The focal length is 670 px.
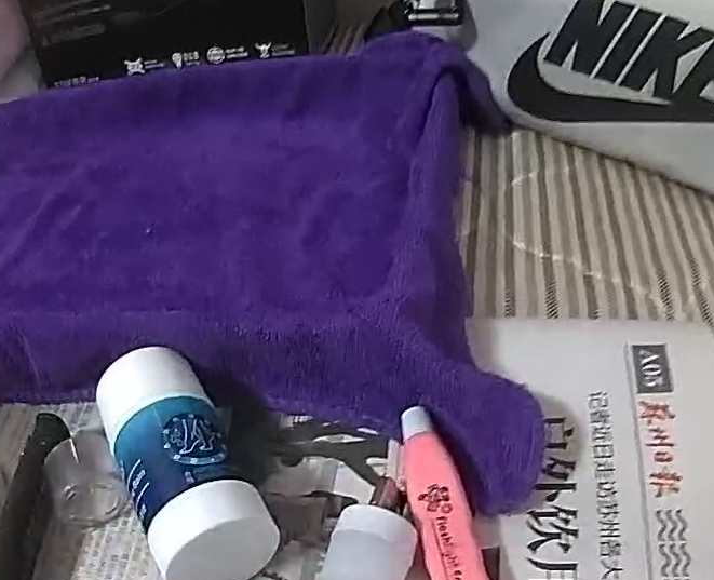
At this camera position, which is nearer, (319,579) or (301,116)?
(319,579)

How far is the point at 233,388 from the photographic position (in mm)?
221

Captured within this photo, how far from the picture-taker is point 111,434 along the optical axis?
192mm

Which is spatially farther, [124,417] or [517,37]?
[517,37]

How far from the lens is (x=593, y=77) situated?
28.7 centimetres

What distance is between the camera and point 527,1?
28.7cm

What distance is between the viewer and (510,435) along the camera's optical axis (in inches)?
7.11

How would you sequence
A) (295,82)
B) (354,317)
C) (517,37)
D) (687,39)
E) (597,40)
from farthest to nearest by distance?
(295,82) > (517,37) > (597,40) > (687,39) > (354,317)

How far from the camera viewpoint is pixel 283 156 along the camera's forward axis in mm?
344

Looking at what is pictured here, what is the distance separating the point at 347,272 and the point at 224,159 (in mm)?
125

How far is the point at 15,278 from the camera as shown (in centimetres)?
30.3

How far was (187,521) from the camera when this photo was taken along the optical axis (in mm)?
161

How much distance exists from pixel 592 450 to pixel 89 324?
0.173 metres

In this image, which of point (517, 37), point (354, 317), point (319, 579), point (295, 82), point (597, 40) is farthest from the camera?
point (295, 82)

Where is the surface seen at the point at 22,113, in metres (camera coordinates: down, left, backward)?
(-0.128, 0.224, -0.399)

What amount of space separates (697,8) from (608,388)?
0.171 meters

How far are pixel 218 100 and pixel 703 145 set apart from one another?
0.852 feet

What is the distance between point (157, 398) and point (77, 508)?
49 mm

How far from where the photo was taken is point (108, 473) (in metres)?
0.208

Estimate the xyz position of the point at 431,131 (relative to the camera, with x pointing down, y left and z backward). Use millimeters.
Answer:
(-72, -31, -290)

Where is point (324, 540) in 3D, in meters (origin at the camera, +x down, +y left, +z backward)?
(0.074, 0.011, -0.188)

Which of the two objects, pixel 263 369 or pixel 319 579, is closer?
pixel 319 579

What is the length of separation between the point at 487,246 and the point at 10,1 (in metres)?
0.404
